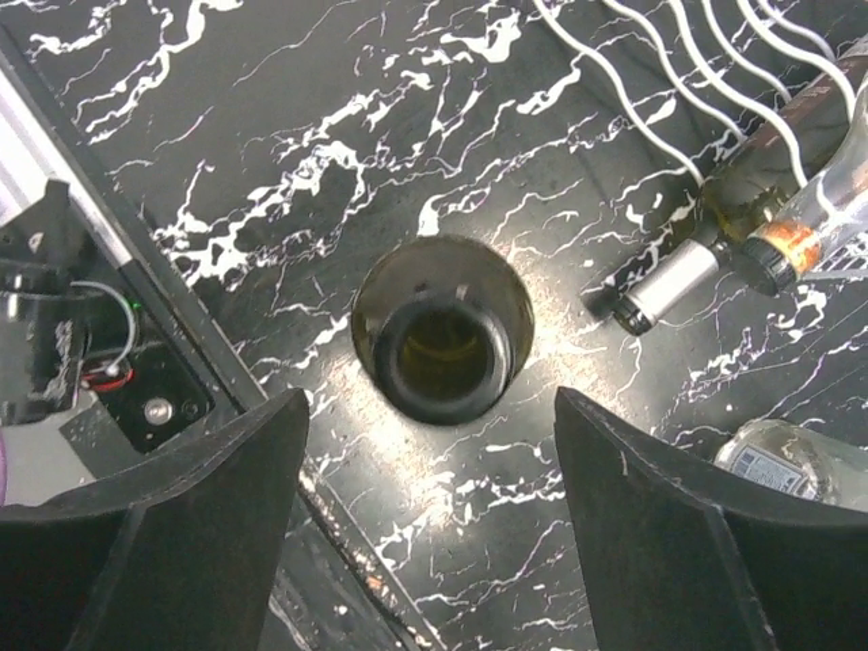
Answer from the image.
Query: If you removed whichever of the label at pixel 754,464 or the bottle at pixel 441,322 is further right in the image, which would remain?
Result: the bottle
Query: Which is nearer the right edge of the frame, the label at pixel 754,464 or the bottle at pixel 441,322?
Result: the label
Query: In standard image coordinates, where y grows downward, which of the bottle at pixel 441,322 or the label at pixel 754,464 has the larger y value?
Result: the label
